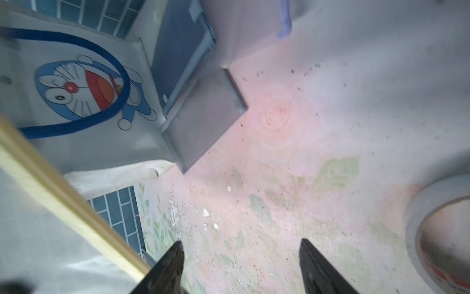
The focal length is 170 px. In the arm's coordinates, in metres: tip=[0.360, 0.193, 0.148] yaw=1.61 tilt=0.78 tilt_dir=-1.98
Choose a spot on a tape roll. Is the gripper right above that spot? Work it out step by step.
Tape roll: pixel (431, 271)
Spot straight below the gripper: (313, 186)
Gap right in the picture ≈ 0.093 m
Gap up in the picture ≈ -0.035 m
Picture right, in the arm's axes = (cos(yaw), sin(yaw)) = (cos(1.61), sin(1.61)) = (-0.039, 0.999)
Picture up, in the arm's axes = (-sin(yaw), cos(yaw)) = (-0.999, -0.039)
Move = gap right × picture right + gap up × picture up = 0.093 × (-0.039, 0.999) + (-0.035) × (-0.999, -0.039) = (0.031, 0.094) m
New position = tip + move = (0.360, 0.193) + (0.031, 0.094) = (0.391, 0.287) m
Length of the move = √(0.031² + 0.094²) = 0.099 m
Lined up (within 0.02 m)? 0.099 ≥ 0.02, so no
